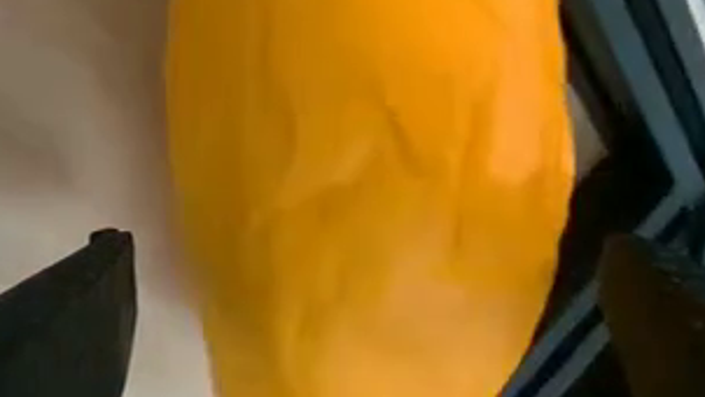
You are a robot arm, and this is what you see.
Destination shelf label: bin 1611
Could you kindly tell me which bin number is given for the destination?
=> Bin 1611
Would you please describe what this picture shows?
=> A close-up, blurry view of a large orange-yellow object, possibly a mango, between two dark gripper fingers, with a pale surface on the left and dark and grey stripes on the right.
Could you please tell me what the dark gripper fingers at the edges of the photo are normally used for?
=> Grasping and holding objects
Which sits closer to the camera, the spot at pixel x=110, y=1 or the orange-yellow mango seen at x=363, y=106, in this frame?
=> The orange-yellow mango seen at x=363, y=106
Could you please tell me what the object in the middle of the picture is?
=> It is a rounded orange-yellow object that looks like a mango, though I can't be certain.
